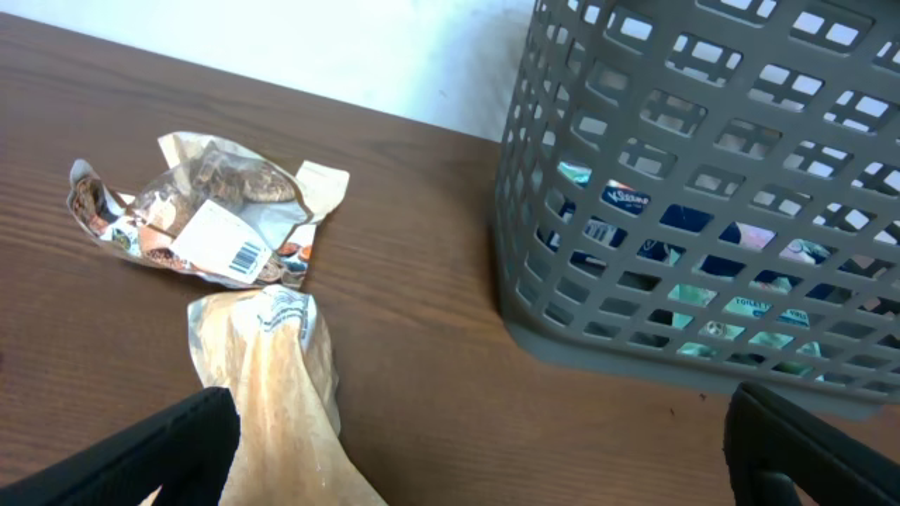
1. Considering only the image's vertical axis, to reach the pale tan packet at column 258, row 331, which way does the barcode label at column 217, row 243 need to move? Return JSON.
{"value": "down"}
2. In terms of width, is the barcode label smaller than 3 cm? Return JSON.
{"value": false}
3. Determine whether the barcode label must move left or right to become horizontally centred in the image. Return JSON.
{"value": "right"}
